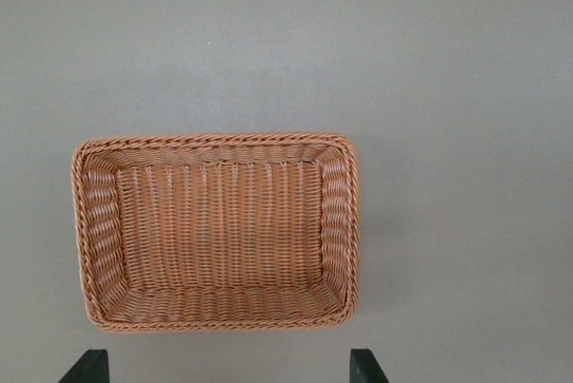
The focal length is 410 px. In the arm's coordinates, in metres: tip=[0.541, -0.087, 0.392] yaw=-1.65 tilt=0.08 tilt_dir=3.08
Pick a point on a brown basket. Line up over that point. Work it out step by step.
Brown basket: at (216, 139)
Where the gripper would land: (248, 201)
Offset right in the image ≈ -0.035 m
Offset up in the image ≈ 0.082 m
Image right, in the arm's axes = (cos(yaw), sin(yaw)) = (cos(-1.65), sin(-1.65)) = (-0.079, -0.997)
Image up, in the arm's axes = (-sin(yaw), cos(yaw)) = (0.997, -0.079)
Move = offset right × image right + offset up × image up = -0.035 × (-0.079, -0.997) + 0.082 × (0.997, -0.079) = (0.085, 0.028) m
New position = tip + move = (0.541, -0.087) + (0.085, 0.028) = (0.626, -0.059) m
Distance to move = √(0.085² + 0.028²) = 0.089 m
Lined up before the move (within 0.02 m)? 0.089 ≥ 0.02, so no
